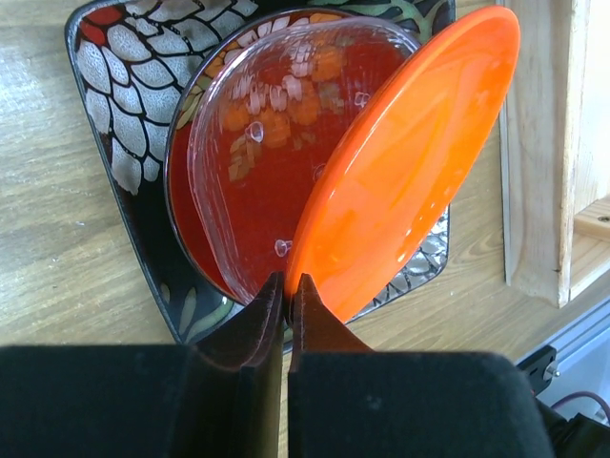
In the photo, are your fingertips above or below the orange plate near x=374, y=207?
Below.
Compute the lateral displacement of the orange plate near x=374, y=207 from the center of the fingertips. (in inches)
1.5 in right.
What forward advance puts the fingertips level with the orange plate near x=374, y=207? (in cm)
About 4.7 cm.
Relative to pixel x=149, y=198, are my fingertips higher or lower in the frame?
Lower.
